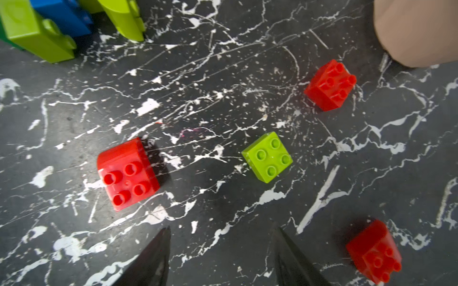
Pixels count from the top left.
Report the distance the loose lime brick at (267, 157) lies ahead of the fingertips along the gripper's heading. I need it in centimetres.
6.1
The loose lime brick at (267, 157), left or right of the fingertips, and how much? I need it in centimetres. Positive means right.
+3.8
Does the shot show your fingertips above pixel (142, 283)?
yes
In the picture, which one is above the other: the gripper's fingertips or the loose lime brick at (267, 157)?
the loose lime brick at (267, 157)
